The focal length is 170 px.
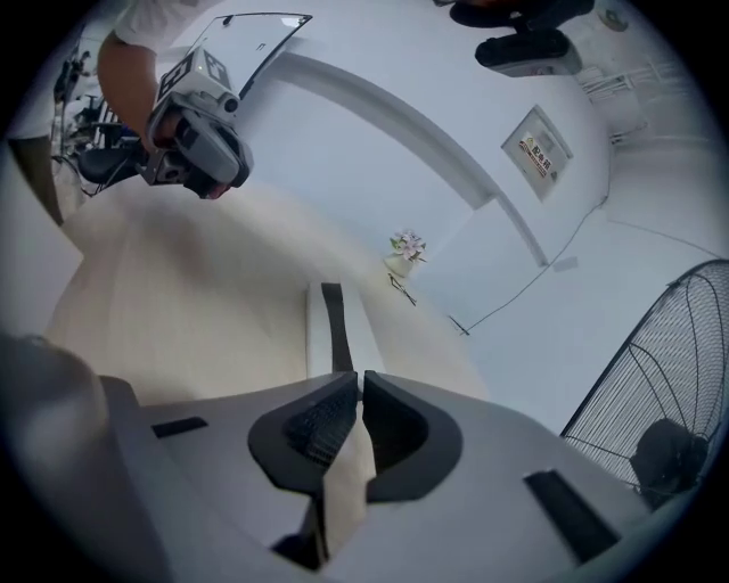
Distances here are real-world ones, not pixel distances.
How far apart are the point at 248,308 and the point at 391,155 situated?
3.872 ft

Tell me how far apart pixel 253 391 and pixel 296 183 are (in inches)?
50.16

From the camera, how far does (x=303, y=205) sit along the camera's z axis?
0.652 metres

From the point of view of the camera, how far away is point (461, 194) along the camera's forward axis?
0.966 meters

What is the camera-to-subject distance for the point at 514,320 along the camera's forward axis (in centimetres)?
111.1

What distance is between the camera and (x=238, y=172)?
0.394 ft

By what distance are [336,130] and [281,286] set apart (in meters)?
1.209

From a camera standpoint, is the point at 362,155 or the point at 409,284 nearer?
the point at 409,284

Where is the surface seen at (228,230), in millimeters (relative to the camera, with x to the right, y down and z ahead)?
(-212, -92, 222)

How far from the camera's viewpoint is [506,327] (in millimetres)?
1146

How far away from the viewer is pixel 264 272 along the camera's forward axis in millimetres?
216

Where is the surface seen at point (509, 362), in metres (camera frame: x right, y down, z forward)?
(1.039, 0.527, 0.961)

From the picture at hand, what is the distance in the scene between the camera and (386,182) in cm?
99.2

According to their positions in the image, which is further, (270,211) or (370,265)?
(370,265)

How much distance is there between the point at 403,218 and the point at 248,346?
3.716ft

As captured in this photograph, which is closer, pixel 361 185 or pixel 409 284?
pixel 409 284

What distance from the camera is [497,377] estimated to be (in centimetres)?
97.7
